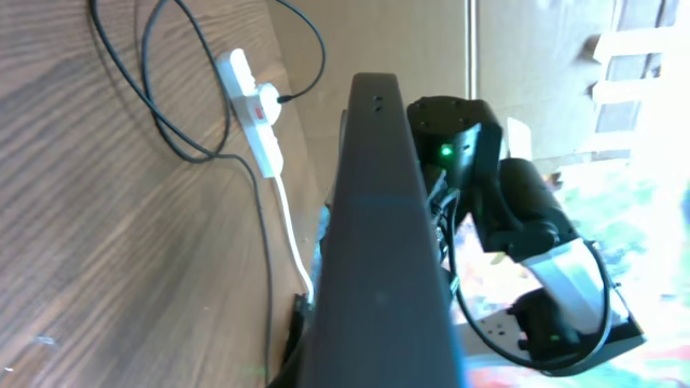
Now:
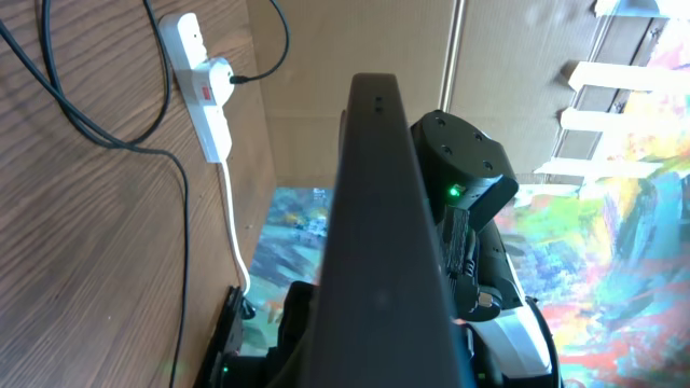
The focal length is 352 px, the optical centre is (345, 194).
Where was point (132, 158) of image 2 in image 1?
[209, 171]
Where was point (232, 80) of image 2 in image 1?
[279, 100]
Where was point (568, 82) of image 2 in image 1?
[593, 56]
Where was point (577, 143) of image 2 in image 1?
[616, 116]
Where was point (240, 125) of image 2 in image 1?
[286, 146]
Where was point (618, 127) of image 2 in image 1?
[656, 92]
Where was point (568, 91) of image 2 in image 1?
[595, 65]
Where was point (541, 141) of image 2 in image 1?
[577, 119]
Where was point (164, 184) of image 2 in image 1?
[234, 195]
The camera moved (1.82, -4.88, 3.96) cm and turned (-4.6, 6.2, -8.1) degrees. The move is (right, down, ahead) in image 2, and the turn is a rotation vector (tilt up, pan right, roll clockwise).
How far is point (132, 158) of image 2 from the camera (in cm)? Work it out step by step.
Same point in image 1: (209, 171)
Lens distortion: small
Without the rotation = (209, 171) rotated by (4.6, -6.2, 8.1) degrees = (168, 118)
Shift in y = 118 - 158 = -40 px
Pixels from centre = 118 - 194 = -76 px
Depth = (focal length · move down - pixels from centre · move ahead) / shift = (352 · (-4.88) - (-76) · 3.96) / (-40) = (-1717.76 - (-300.96)) / (-40) = -1416.8 / (-40) = 35.4 cm
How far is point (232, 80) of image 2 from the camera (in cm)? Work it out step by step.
Same point in image 1: (279, 100)
Lens distortion: small
Without the rotation = (279, 100) rotated by (4.6, -6.2, 8.1) degrees = (253, 55)
Shift in y = 55 - 80 = -25 px
Pixels from centre = 55 - 194 = -139 px
Depth = (focal length · move down - pixels from centre · move ahead) / shift = (352 · (-4.88) - (-139) · 3.96) / (-25) = (-1717.76 - (-550.44)) / (-25) = -1167.32 / (-25) = 46.7 cm
